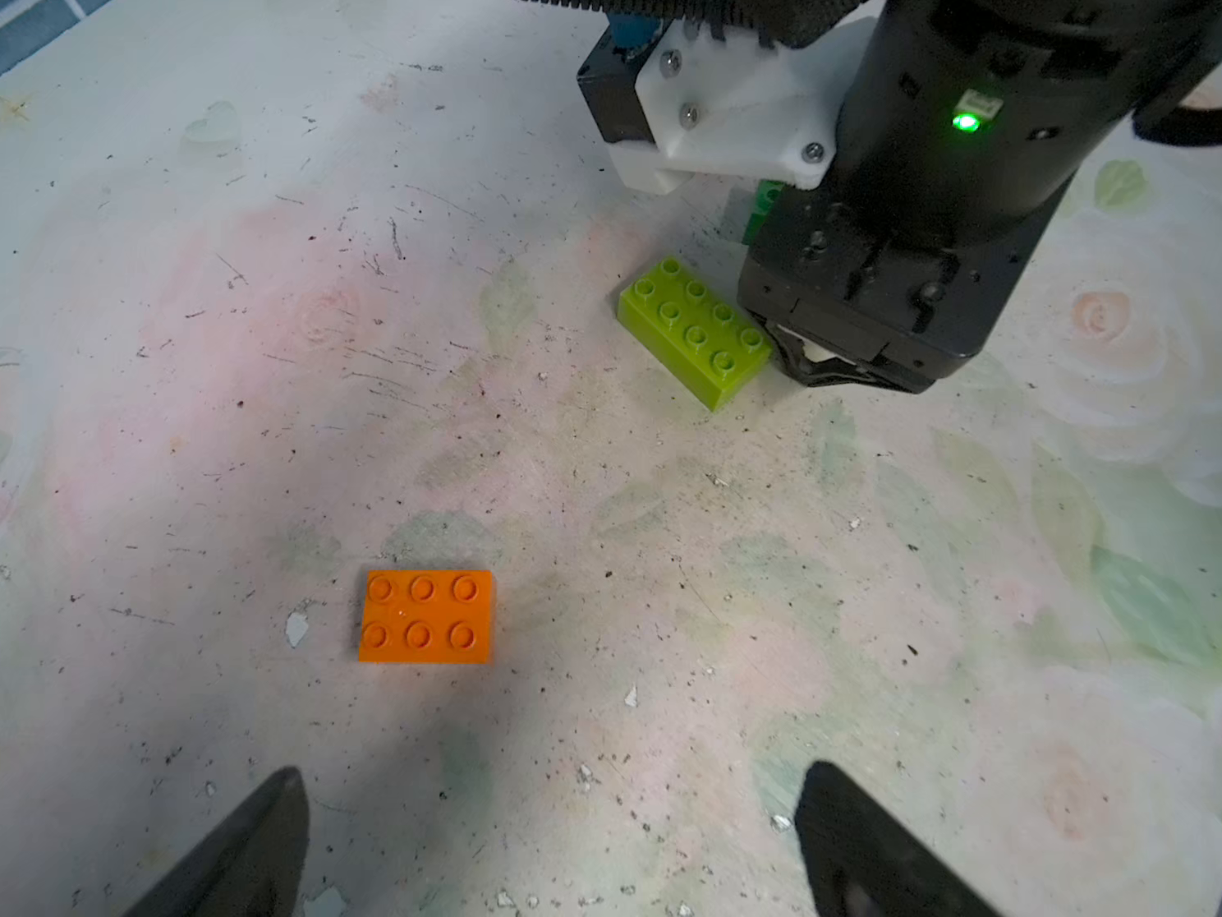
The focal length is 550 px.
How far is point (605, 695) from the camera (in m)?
0.207
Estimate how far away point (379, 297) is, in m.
0.273
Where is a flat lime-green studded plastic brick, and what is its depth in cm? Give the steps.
Location: (694, 339)
Endpoints: (638, 278), (747, 382)
Size in pixels = √((747 - 638)² + (382 - 278)²) = 151 px
Real size ≈ 6.3 cm
Distance from the camera = focal length · real size / size in pixels = 550 · 6.3 / 151 = 22.9 cm
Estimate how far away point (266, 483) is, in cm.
24.4
